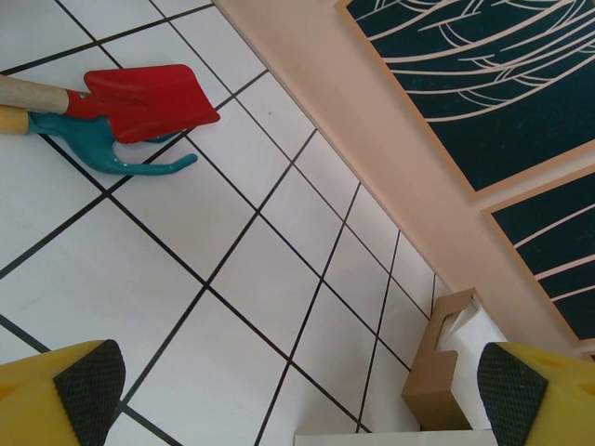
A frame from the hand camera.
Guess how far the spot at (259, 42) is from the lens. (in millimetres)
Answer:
492 mm.
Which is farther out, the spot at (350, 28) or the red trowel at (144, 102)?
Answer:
The spot at (350, 28).
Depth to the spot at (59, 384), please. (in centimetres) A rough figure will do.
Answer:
7 cm.
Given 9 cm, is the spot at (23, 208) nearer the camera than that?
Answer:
No.
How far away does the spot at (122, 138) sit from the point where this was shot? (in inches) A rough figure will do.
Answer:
11 in.
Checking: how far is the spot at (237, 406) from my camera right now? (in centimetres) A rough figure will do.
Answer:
27 cm.
